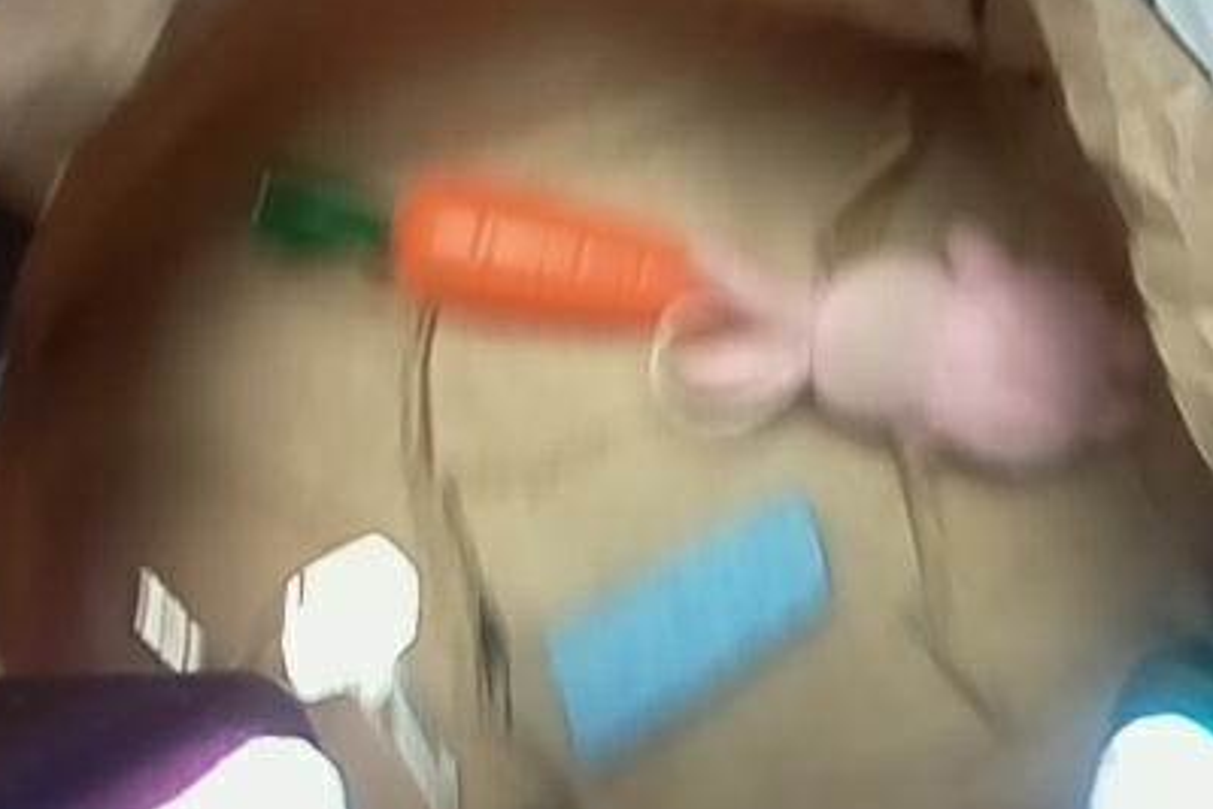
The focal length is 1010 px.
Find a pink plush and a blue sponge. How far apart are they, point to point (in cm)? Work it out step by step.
Pink plush: at (962, 343), depth ≈ 20.6 cm
Blue sponge: at (689, 622), depth ≈ 22.2 cm
Difference in the image plane ≈ 8.3 cm
Depth difference = 22.2 − 20.6 = 1.6 cm
Total distance = √(difference in the image plane² + depth difference²) = √(8.3² + 1.6²) = 8.5 cm
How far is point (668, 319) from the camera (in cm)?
22.8
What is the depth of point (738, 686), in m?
0.23
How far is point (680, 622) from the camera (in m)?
0.22
